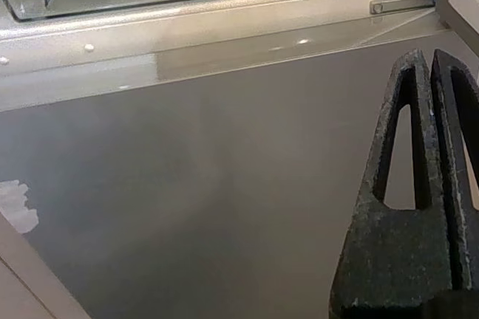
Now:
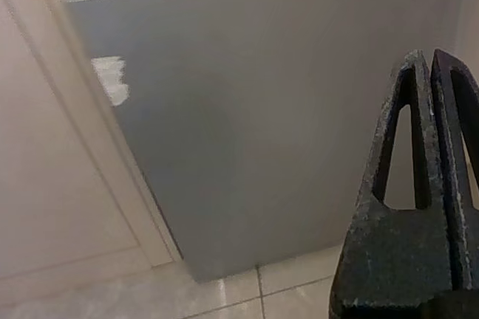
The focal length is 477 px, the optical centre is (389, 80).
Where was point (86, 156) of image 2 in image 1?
[1, 275]
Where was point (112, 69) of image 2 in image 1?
[13, 195]
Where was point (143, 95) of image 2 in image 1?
[57, 221]
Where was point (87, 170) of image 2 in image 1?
[4, 290]
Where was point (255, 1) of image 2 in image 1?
[206, 101]
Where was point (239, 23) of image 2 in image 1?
[186, 127]
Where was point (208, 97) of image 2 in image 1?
[152, 212]
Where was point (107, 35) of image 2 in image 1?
[0, 157]
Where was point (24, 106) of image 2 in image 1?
out of view
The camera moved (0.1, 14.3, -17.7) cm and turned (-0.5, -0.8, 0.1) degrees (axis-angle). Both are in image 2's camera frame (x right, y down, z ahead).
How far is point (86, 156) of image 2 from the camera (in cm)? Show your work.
In image 1: (1, 275)
Lens distortion: too large to triangulate
Depth ≈ 89.0 cm
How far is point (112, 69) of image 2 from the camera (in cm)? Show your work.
In image 1: (13, 195)
Lens distortion: too large to triangulate
Depth ≈ 71.8 cm
